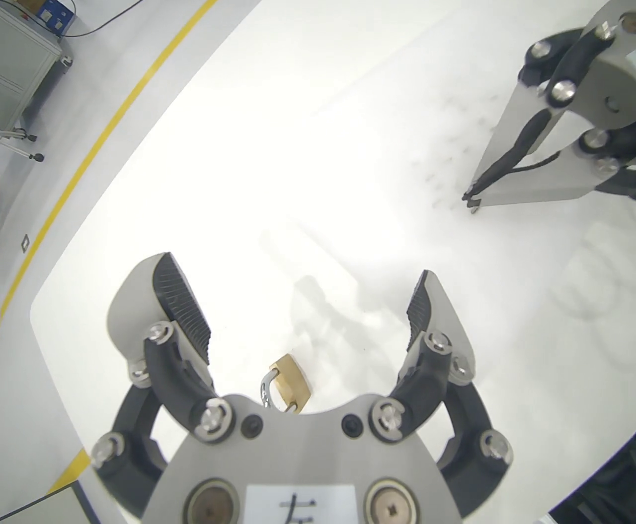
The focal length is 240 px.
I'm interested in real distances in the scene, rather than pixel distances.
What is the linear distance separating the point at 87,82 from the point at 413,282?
2755 mm

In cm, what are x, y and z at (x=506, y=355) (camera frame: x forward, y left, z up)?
(18.2, -15.8, -7.5)

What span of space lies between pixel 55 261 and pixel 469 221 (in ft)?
7.638

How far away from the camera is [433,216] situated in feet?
0.670

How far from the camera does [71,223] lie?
152.4 cm

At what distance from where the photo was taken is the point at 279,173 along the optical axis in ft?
0.825

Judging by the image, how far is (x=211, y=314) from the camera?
259 millimetres

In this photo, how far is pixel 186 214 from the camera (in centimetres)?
28.3

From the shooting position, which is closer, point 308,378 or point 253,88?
point 308,378

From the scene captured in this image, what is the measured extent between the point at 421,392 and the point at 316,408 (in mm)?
181

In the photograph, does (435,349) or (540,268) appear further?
(540,268)

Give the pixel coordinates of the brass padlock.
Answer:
[290,380]

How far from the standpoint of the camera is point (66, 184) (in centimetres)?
159.6

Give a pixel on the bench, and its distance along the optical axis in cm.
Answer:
(299, 149), 24.8 cm

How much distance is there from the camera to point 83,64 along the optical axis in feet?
5.718

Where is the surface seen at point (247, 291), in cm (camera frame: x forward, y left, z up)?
(25.0, 6.5, -3.1)

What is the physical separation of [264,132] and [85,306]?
1.123 ft

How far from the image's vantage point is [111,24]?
1707 millimetres

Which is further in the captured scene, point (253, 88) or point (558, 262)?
point (253, 88)
